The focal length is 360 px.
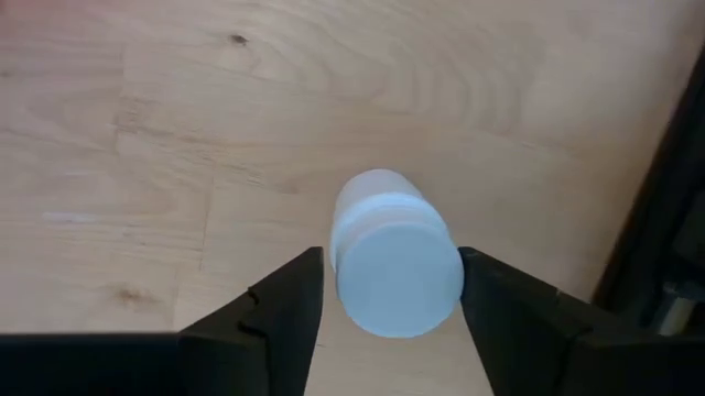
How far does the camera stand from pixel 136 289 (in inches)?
6.73

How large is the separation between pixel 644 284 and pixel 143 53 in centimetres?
24.4

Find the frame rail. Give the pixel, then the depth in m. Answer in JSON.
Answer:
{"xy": [661, 209], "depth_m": 0.159}

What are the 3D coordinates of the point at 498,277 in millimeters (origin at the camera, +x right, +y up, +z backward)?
(33, -18, -81)

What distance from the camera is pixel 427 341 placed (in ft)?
0.607

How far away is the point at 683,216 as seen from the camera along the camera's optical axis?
0.505 feet

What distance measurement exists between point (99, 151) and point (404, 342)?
17.0 centimetres

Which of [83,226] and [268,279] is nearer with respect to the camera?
[268,279]

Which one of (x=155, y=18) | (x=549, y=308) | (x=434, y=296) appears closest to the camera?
(x=549, y=308)

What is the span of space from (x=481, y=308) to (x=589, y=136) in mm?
121

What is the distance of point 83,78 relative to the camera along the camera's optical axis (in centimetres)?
14.7

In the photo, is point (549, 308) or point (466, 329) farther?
point (466, 329)

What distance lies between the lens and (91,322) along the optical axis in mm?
174

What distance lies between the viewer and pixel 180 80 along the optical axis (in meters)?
0.149

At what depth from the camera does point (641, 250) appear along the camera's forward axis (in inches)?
6.46

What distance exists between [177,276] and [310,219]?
0.070 metres

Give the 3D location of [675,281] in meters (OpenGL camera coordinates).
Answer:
(0.143, -0.036, -0.156)

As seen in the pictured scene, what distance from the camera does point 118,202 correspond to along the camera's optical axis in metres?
0.160
